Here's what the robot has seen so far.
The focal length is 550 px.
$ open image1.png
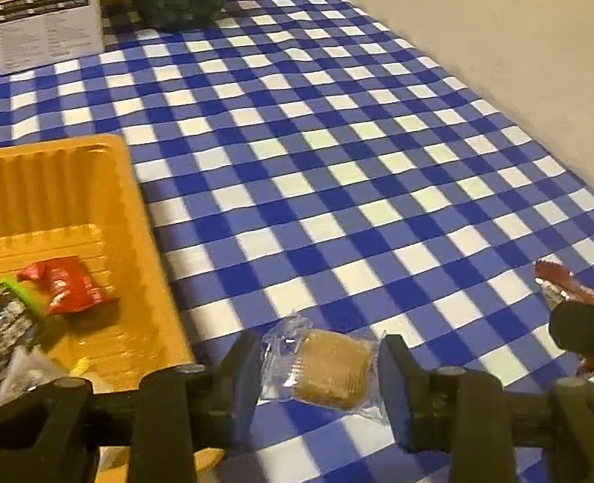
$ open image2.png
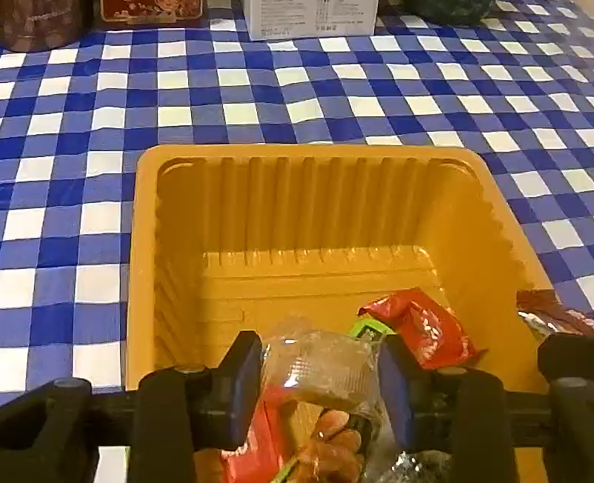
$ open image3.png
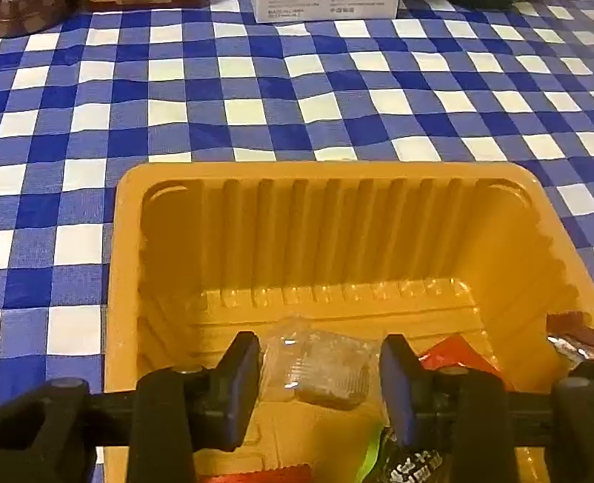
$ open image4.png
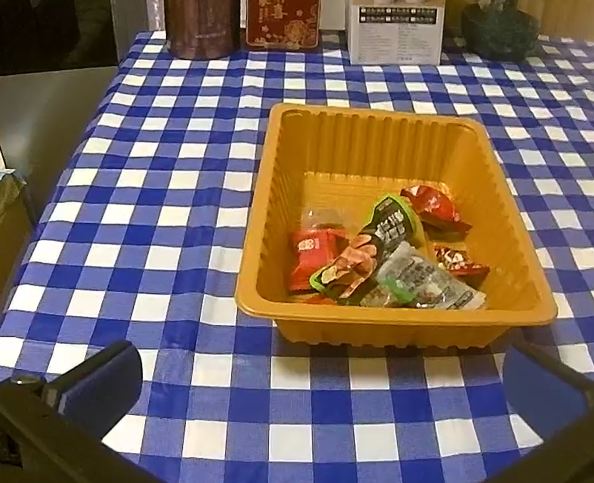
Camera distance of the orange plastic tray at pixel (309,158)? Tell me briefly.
55.0 cm.

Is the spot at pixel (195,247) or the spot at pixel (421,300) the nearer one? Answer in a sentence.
The nearer one is the spot at pixel (421,300).

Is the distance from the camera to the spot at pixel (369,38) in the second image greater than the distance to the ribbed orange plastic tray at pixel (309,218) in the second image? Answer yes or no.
yes

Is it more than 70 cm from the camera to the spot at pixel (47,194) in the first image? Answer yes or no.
no

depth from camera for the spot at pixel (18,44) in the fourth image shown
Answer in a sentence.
That's 89.9 cm.

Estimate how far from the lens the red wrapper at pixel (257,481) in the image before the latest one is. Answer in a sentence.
The camera is 21.1 cm from the red wrapper at pixel (257,481) in the image before the latest one.

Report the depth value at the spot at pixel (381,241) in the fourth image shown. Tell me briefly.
Somewhere near 43.5 cm.

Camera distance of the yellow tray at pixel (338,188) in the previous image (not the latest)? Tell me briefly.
25.7 cm.

